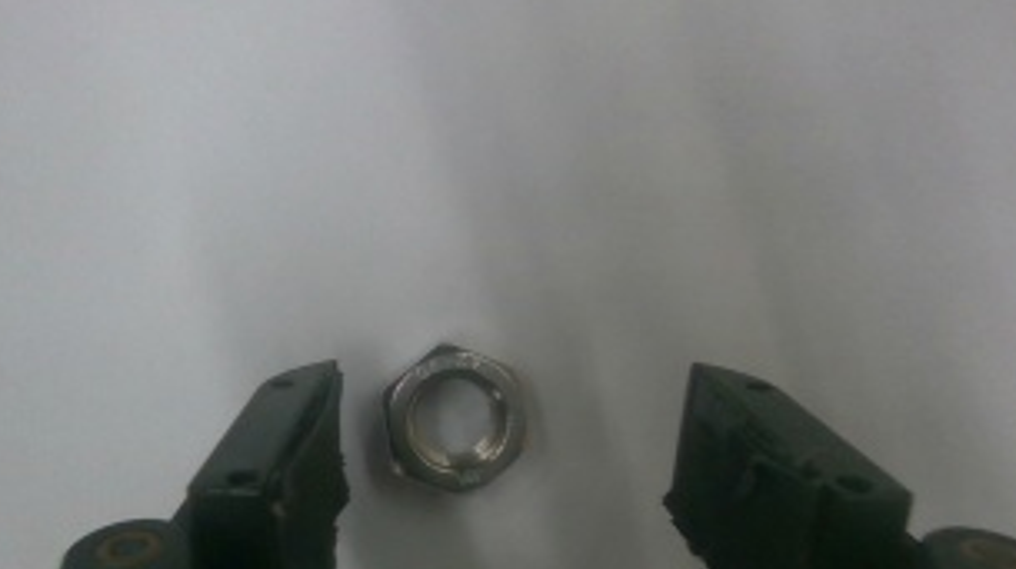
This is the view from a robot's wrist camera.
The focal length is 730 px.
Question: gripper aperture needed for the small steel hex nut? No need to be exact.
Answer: Approx. 21 mm.

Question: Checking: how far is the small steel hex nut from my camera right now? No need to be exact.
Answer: Approx. 110 mm.

